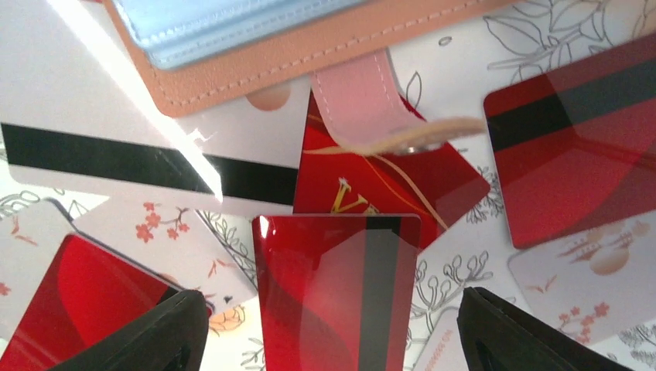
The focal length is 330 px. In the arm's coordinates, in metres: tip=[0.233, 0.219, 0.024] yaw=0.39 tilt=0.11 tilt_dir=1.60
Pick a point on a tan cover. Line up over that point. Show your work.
Tan cover: at (384, 22)
Spot straight below the gripper: (334, 270)
Offset right in the image ≈ 0.013 m
Offset up in the image ≈ 0.074 m
Image right, in the arm's axes = (cos(yaw), sin(yaw)) = (cos(0.39), sin(0.39)) = (0.925, 0.380)
Image up, in the arm's axes = (-sin(yaw), cos(yaw)) = (-0.380, 0.925)
Move = offset right × image right + offset up × image up = 0.013 × (0.925, 0.380) + 0.074 × (-0.380, 0.925) = (-0.016, 0.073) m
Goal = tip + move = (0.233, 0.219) + (-0.016, 0.073) = (0.217, 0.292) m
Distance to move = √((-0.016)² + 0.073²) = 0.075 m
Already lined up (within 0.02 m)? 0.075 ≥ 0.02, so no
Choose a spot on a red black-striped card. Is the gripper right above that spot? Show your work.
Red black-striped card: at (572, 119)
Spot straight below the gripper: (334, 270)
Offset right in the image ≈ 0.069 m
Offset up in the image ≈ 0.049 m
Image right, in the arm's axes = (cos(yaw), sin(yaw)) = (cos(0.39), sin(0.39)) = (0.925, 0.380)
Image up, in the arm's axes = (-sin(yaw), cos(yaw)) = (-0.380, 0.925)
Move = offset right × image right + offset up × image up = 0.069 × (0.925, 0.380) + 0.049 × (-0.380, 0.925) = (0.045, 0.072) m
Goal = tip + move = (0.233, 0.219) + (0.045, 0.072) = (0.278, 0.291) m
Distance to move = √(0.045² + 0.072²) = 0.085 m
Lined up (within 0.02 m)? 0.085 ≥ 0.02, so no
